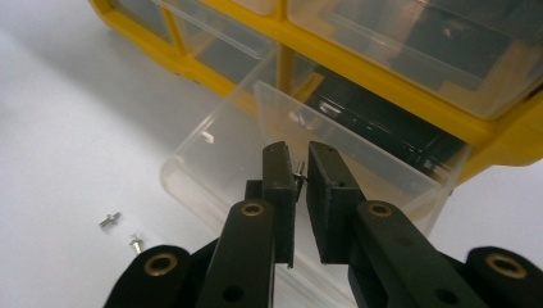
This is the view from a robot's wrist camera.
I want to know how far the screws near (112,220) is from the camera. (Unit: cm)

22.8

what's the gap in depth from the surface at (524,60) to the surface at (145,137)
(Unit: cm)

16.6

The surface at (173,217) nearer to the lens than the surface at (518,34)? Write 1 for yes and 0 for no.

0

